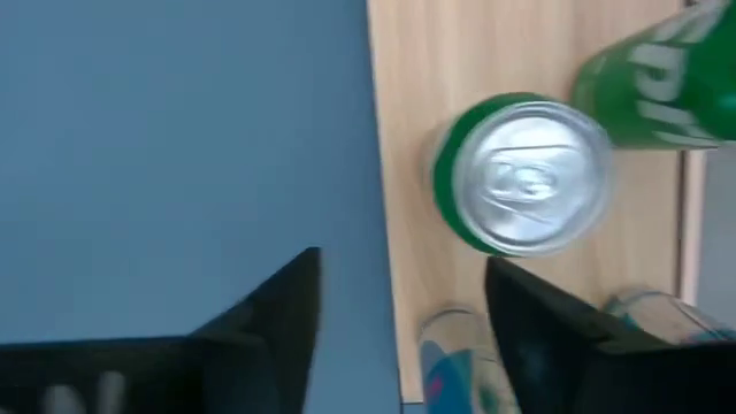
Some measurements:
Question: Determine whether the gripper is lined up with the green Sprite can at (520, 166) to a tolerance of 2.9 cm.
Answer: Nope.

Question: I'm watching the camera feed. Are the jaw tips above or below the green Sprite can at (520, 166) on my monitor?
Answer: Below.

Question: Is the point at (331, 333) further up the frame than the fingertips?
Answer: Nope.

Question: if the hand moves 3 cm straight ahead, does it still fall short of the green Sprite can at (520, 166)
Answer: Yep.

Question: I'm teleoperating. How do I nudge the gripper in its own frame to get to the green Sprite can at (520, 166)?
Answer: Right: 4.6 cm, up: 2.1 cm, forward: 4.1 cm.

